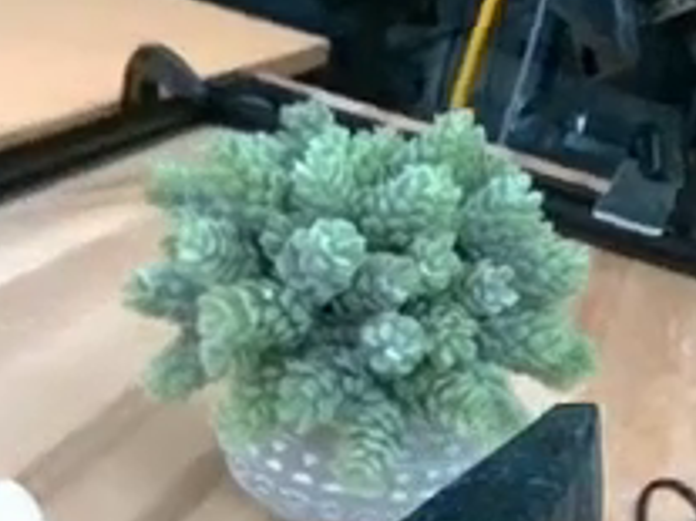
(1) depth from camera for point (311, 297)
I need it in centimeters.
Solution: 34.1cm
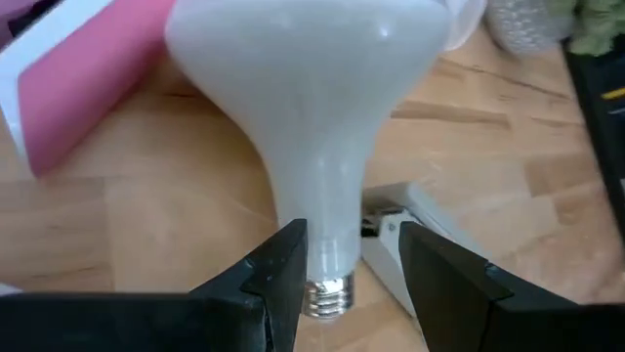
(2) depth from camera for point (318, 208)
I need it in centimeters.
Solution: 12.0cm
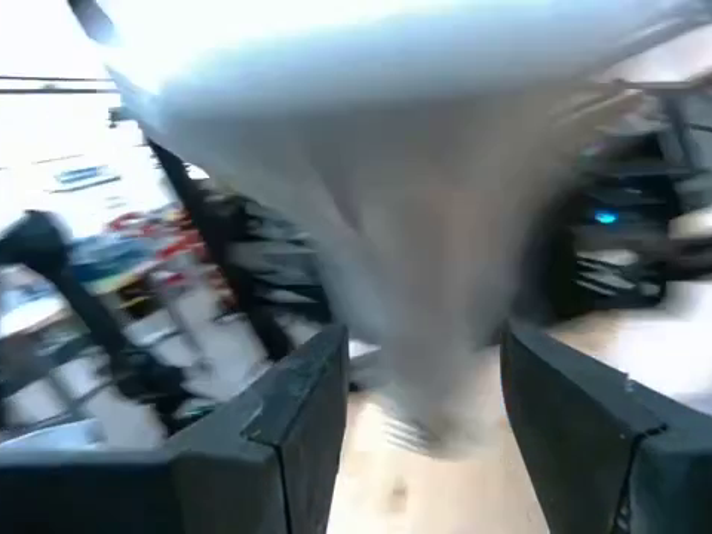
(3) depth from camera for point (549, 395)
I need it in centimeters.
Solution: 7.8cm
